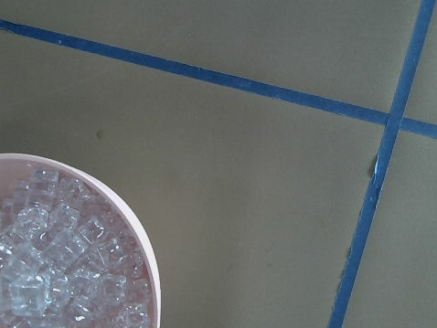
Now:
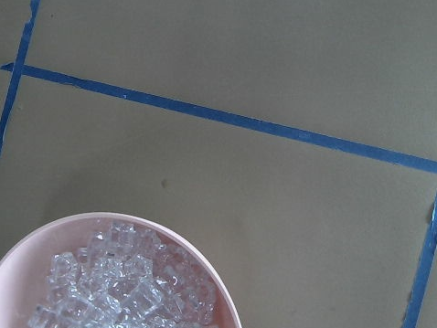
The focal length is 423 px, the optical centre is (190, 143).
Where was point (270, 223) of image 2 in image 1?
[207, 176]
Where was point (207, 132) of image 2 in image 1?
[144, 81]
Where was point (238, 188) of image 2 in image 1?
[175, 139]
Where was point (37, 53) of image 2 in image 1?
out of view
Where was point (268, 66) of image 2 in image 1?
[209, 10]
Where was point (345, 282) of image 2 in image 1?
[282, 238]
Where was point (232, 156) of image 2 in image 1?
[170, 106]
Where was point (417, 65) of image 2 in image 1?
[364, 9]
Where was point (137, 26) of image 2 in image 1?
out of view
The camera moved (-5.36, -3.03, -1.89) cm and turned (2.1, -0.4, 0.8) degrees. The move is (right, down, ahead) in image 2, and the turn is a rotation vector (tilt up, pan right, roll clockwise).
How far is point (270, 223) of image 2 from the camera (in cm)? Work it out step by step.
Same point in image 1: (207, 176)
Lens distortion: small
With the camera's turn undone = (207, 176) rotated by (-2.1, 0.4, -0.8) degrees = (211, 191)
Parallax in x = 211 - 270 = -59 px
Pixels from centre = 211 - 190 = 21 px
Depth = (focal length * move right - pixels from centre * move ahead) / parallax = (423 * (-5.36) - 21 * (-1.89)) / (-59) = (-2267.28 - (-39.69)) / (-59) = -2227.59 / (-59) = 37.8 cm
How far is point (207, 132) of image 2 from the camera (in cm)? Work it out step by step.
Same point in image 1: (144, 81)
Lens distortion: small
With the camera's turn undone = (144, 81) rotated by (-2.1, 0.4, -0.8) degrees = (146, 97)
Parallax in x = 146 - 207 = -61 px
Pixels from centre = 146 - 190 = -44 px
Depth = (focal length * move right - pixels from centre * move ahead) / parallax = (423 * (-5.36) - (-44) * (-1.89)) / (-61) = (-2267.28 - 83.16) / (-61) = -2350.44 / (-61) = 38.5 cm
